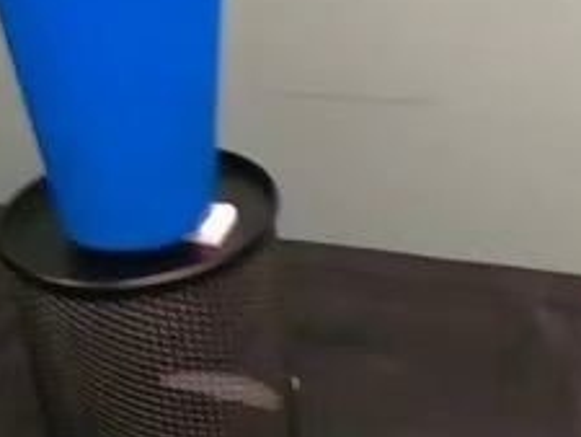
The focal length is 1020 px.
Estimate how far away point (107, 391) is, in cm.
28.8
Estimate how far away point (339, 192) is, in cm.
82.1
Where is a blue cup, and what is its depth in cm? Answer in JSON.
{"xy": [107, 1], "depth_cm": 23.6}
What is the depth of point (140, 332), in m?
0.276
